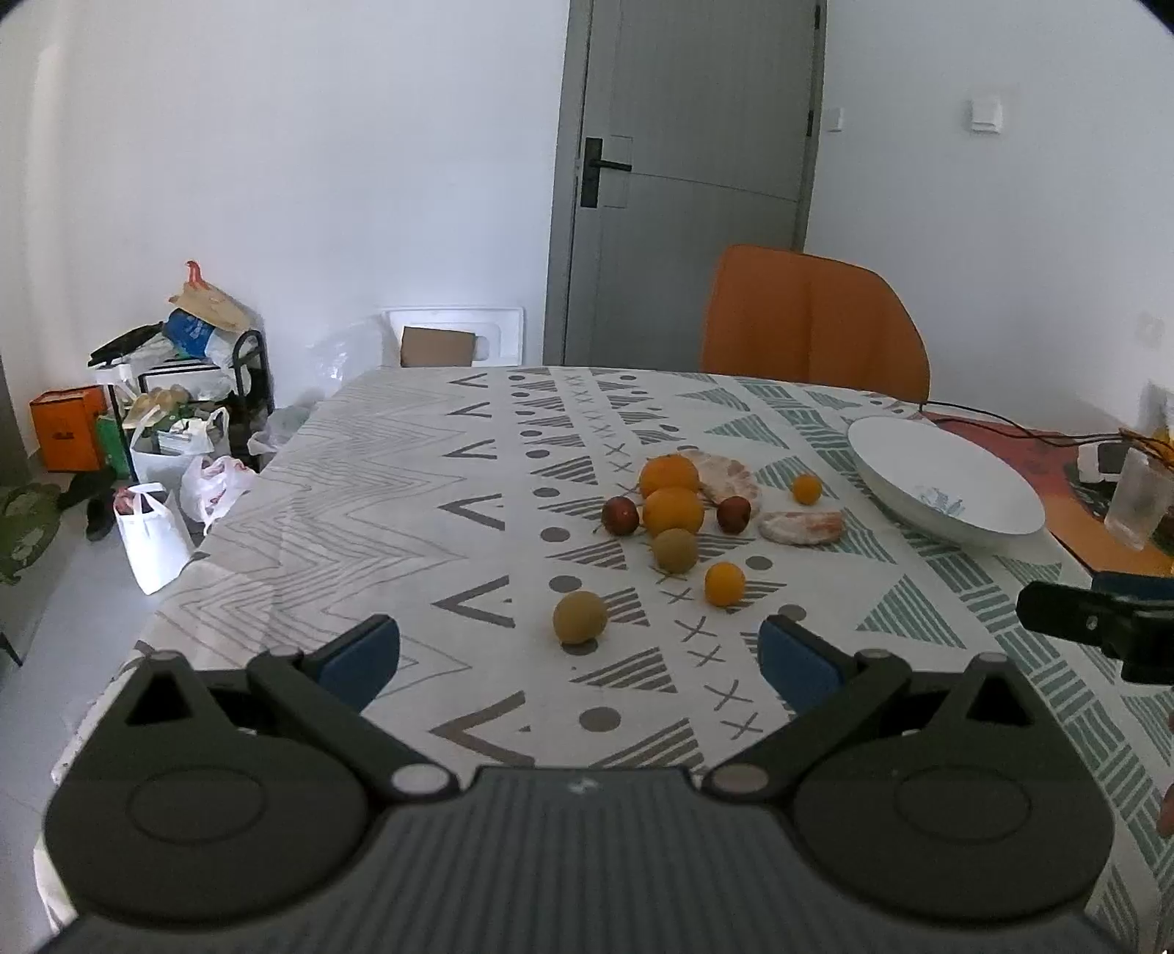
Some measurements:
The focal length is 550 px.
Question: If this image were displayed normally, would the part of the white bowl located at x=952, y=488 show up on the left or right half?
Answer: right

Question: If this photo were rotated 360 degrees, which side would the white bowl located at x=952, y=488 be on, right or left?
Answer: right

